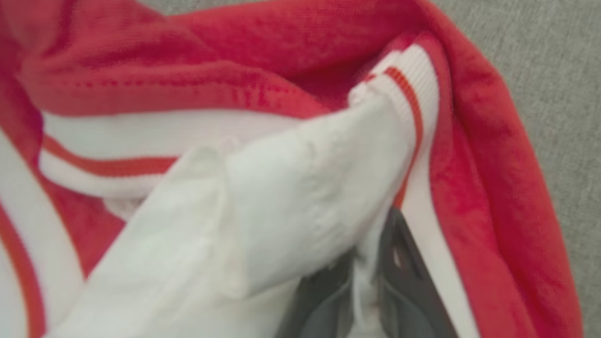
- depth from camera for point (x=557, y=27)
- 13.2 centimeters
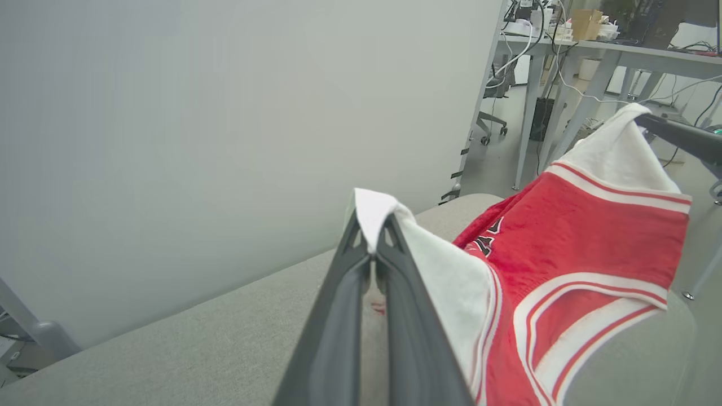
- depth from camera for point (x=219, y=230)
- 61.8 centimeters
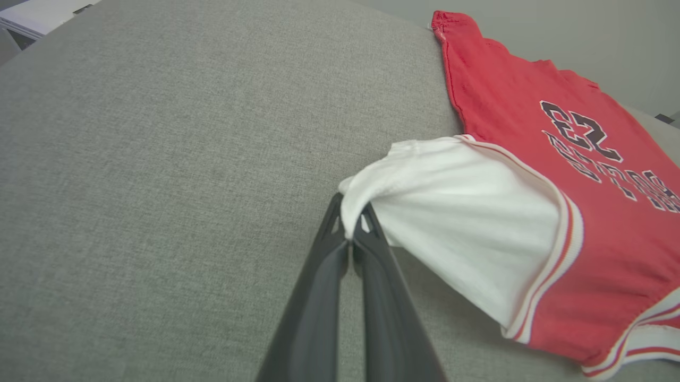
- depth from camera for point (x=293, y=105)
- 20.7 centimeters
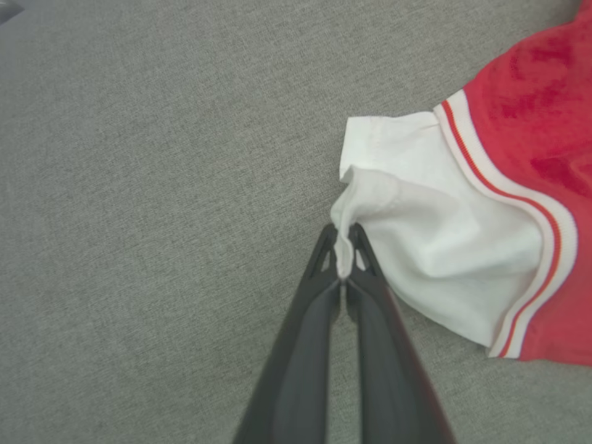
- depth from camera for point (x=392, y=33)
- 16.8 centimeters
